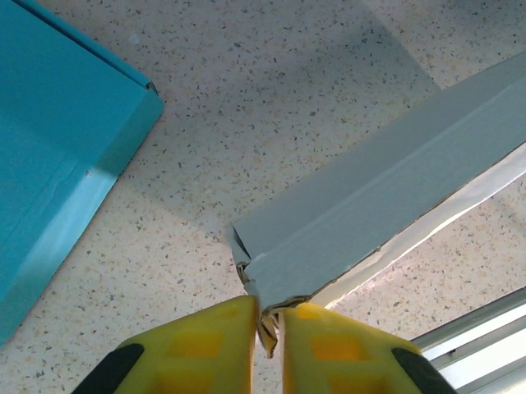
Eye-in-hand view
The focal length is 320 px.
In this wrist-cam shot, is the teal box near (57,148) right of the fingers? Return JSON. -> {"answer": false}
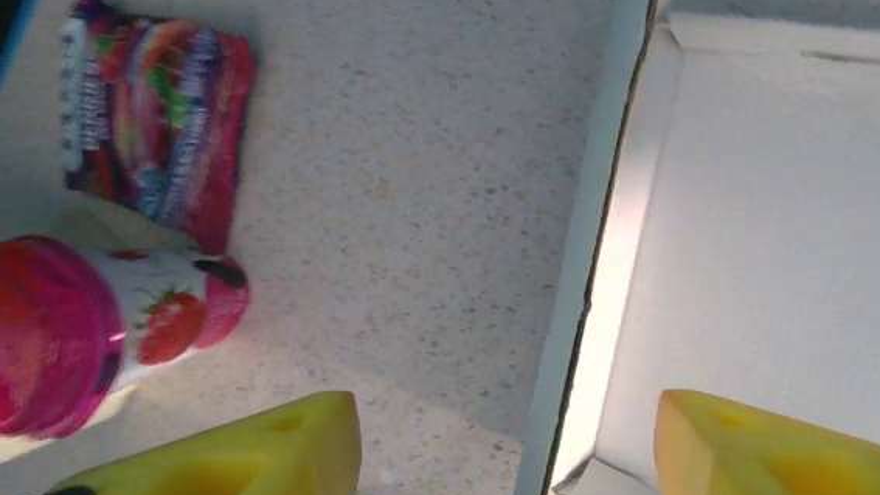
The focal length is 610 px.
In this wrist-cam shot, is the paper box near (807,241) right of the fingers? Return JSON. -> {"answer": true}
